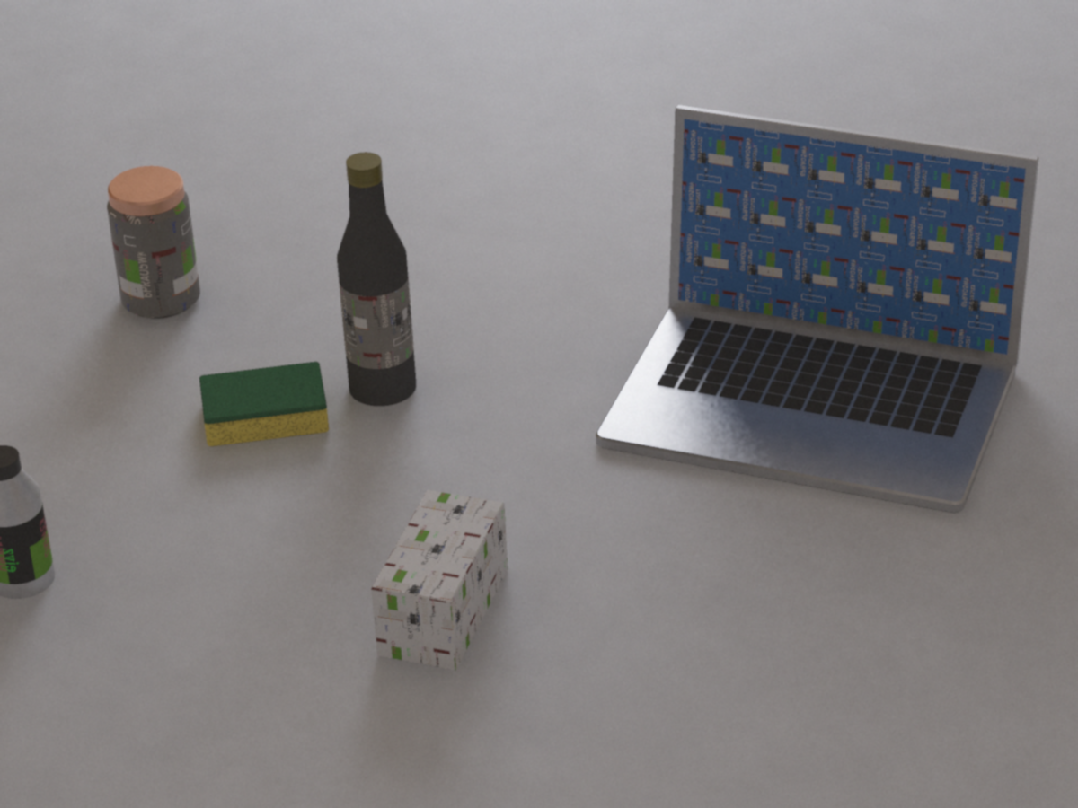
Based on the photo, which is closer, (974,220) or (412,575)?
(412,575)

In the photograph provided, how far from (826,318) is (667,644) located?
0.44 meters

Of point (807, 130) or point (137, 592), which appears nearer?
point (137, 592)

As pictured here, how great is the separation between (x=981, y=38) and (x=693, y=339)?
66.5 centimetres

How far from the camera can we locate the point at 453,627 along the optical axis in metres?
2.08

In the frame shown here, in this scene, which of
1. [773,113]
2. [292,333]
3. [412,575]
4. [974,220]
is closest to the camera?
[412,575]

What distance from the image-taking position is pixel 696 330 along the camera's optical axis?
2451 millimetres

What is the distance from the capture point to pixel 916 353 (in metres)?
2.41

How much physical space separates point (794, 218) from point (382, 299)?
1.222 ft

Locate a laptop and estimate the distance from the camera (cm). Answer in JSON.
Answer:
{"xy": [834, 309], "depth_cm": 242.8}

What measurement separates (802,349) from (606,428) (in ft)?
0.68

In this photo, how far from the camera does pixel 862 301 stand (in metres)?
2.42

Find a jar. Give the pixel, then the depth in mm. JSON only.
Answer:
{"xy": [153, 241], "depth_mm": 2468}

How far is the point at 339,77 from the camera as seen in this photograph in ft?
9.48

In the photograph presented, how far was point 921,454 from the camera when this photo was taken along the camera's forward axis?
2.29 m

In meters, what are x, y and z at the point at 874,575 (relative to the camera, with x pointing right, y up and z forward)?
(0.268, -0.137, 2.179)

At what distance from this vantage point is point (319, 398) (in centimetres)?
235.6

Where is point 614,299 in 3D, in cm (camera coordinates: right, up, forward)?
(6.9, 9.7, 252.1)

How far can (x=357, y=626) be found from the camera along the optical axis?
215.2 cm
